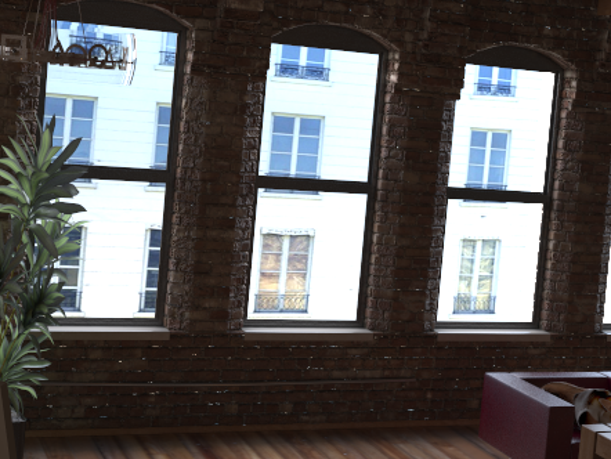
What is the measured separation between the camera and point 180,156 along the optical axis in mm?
8249

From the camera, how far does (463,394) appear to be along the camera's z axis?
9.09m

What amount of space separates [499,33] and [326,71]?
1.30m

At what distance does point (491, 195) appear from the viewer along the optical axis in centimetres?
913

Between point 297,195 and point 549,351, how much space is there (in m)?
2.34

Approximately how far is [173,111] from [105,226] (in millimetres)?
882

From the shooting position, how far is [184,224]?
8.27 m

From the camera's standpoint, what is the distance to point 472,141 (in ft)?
29.7

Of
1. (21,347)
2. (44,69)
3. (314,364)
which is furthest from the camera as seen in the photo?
(314,364)

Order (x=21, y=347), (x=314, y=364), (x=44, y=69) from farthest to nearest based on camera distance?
1. (x=314, y=364)
2. (x=21, y=347)
3. (x=44, y=69)

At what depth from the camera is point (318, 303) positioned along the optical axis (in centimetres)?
880

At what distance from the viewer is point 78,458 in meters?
7.71

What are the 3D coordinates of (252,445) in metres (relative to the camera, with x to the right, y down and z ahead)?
(-0.34, 1.42, 8.22)

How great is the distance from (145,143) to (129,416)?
5.95 feet

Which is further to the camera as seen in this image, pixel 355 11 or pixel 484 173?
pixel 484 173

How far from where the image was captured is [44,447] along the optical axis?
7.89 metres

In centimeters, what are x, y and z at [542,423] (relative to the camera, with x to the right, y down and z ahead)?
(145, 118, 745)

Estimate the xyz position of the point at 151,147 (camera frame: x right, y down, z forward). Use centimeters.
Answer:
(-102, -55, 828)

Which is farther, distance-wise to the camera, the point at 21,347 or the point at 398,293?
the point at 398,293

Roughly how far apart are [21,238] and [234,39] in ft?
6.34

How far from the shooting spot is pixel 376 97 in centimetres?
875

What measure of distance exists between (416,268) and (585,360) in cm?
165

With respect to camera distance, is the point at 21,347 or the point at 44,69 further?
the point at 21,347
